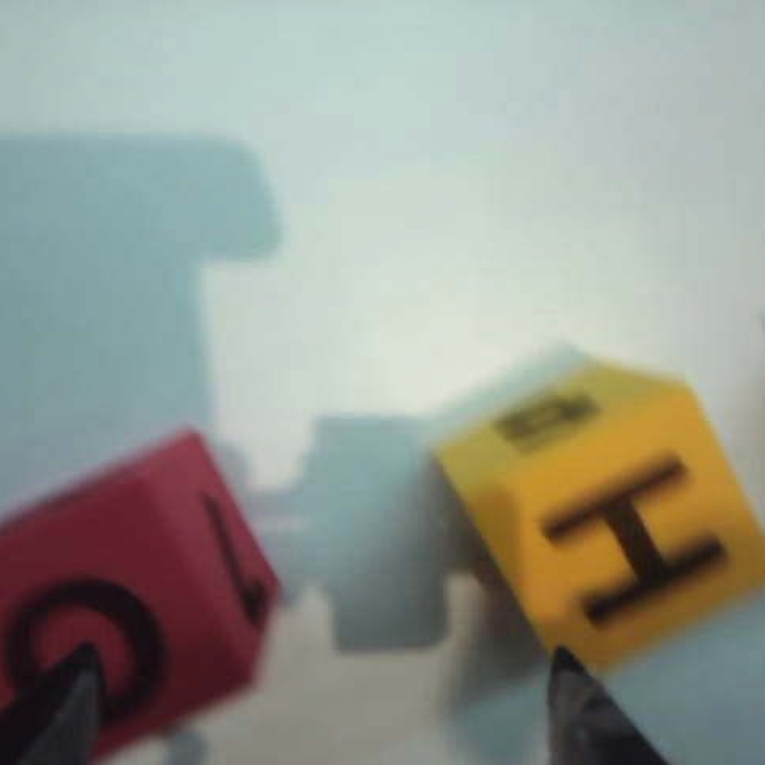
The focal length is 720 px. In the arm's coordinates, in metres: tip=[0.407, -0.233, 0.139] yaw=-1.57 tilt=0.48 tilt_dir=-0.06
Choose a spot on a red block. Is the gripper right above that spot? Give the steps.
Red block: at (144, 564)
Where the gripper would land: (346, 513)
Gap right in the image ≈ -0.037 m
Gap up in the image ≈ 0.001 m
Image right, in the arm's axes = (cos(yaw), sin(yaw)) = (cos(-1.57), sin(-1.57)) = (0.001, -1.000)
Image up, in the arm's axes = (-sin(yaw), cos(yaw)) = (1.000, 0.001)
Move = gap right * image right + gap up * image up = -0.037 * (0.001, -1.000) + 0.001 * (1.000, 0.001) = (0.001, 0.037) m
Target = tip + move = (0.407, -0.233) + (0.001, 0.037) = (0.408, -0.196) m
Distance to move = sqrt(0.001^2 + 0.037^2) = 0.037 m
Lined up (within 0.02 m)? 0.037 >= 0.02, so no
